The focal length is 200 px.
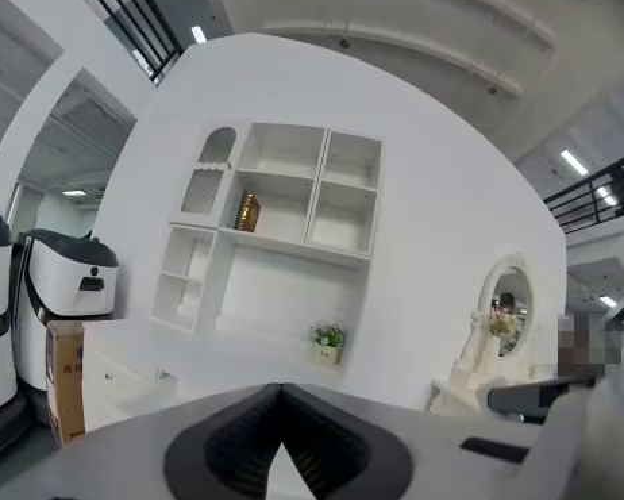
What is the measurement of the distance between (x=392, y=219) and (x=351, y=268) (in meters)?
0.366

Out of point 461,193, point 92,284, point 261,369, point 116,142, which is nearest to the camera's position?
point 261,369

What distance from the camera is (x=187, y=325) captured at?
83.8 cm

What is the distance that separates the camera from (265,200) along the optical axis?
45.92 inches

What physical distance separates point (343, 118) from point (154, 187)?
4.538 ft

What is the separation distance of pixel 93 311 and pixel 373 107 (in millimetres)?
2178

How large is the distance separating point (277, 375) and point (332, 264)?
2.091 ft

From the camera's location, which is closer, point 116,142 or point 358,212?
point 358,212

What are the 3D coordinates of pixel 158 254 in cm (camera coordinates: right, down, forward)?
(-97.5, -0.1, 109.7)

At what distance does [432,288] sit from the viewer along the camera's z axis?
1.076 metres

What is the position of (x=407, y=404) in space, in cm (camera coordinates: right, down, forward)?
(57.8, 84.3, 92.8)

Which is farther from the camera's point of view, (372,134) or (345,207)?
(372,134)

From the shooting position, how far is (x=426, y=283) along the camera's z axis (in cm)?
108.1

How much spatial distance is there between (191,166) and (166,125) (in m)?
0.908

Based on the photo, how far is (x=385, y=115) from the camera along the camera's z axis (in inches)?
51.99

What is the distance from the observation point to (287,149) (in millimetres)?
1201

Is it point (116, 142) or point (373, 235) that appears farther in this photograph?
point (116, 142)

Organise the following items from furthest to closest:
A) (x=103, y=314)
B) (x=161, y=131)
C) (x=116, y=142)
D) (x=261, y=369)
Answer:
(x=116, y=142) → (x=161, y=131) → (x=103, y=314) → (x=261, y=369)

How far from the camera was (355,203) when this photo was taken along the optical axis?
106.7 centimetres

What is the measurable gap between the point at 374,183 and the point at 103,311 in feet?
5.451

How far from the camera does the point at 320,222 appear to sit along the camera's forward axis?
1.140m

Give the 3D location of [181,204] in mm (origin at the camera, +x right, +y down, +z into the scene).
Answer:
(-636, -248, 899)

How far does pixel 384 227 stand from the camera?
3.734 ft
